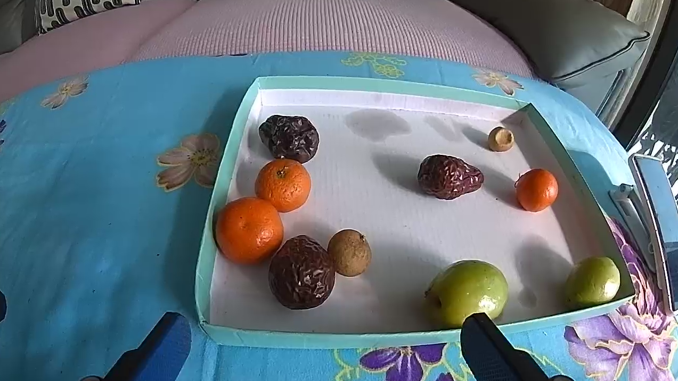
Query: From the camera's point of view, is the small orange seen at (249,228) or the blue floral cloth seen at (72,199) farther away? Reply in plain English.
Result: When the blue floral cloth seen at (72,199) and the small orange seen at (249,228) are compared by camera distance, the farther is the blue floral cloth.
Query: In the real world, how wide is the small orange seen at (249,228) in millimetres? Roughly is fine. Reply in plain English.
Result: The span of the small orange seen at (249,228) from edge to edge is 39 mm.
Query: From where this photo was taken, how far away is the brown round fruit seen at (350,251) in millimetres? Roughly is fine. Reply in plain English.
Result: The estimated depth of the brown round fruit seen at (350,251) from the camera is 178 mm.
Query: Distance, the blue floral cloth seen at (72,199) to the brown round fruit seen at (350,251) in millimetres? Roughly is fine. Reply in plain English.
Result: Going straight from the blue floral cloth seen at (72,199) to the brown round fruit seen at (350,251) covers 242 mm.
